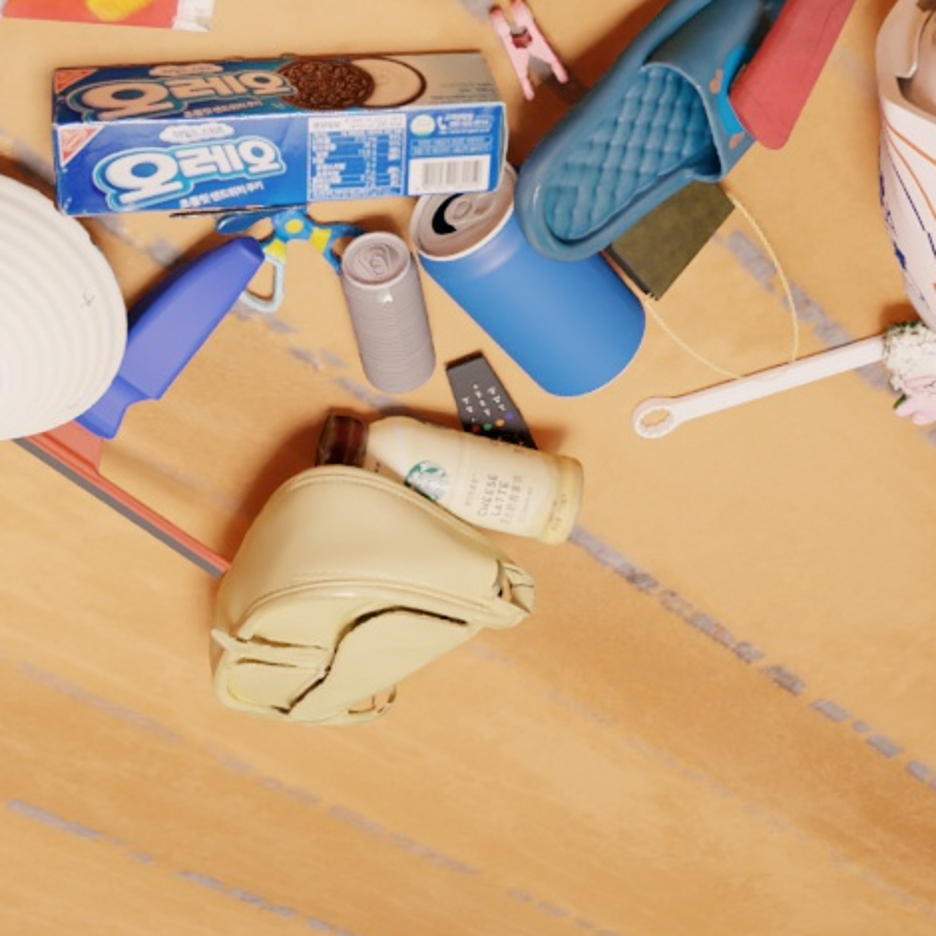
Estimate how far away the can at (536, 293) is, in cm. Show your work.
Opposite edges: (427, 194), (613, 380)
Physical size ≈ 14.8 cm
Size in pixels = √((613 - 427)² + (380 - 194)²) = 263 px
Focal length ≈ 1830 px
Depth = focal length · physical size / size in pixels = 1830 · 14.8 / 263 = 103.0 cm
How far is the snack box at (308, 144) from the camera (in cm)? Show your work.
Opposite edges: (52, 144), (507, 121)
Physical size ≈ 23.2 cm
Size in pixels = √((507 - 52)² + (144 - 121)²) = 456 px
Depth = focal length · physical size / size in pixels = 1830 · 23.2 / 456 = 93.1 cm
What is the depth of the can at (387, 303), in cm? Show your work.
Opposite edges: (368, 231), (409, 393)
Physical size ≈ 9.5 cm
Size in pixels = √((409 - 368)² + (393 - 231)²) = 167 px
Depth = focal length · physical size / size in pixels = 1830 · 9.5 / 167 = 104.1 cm
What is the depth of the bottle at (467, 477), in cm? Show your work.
Opposite edges: (319, 441), (579, 507)
Physical size ≈ 16.6 cm
Size in pixels = √((579 - 319)² + (507 - 441)²) = 268 px
Depth = focal length · physical size / size in pixels = 1830 · 16.6 / 268 = 113.4 cm
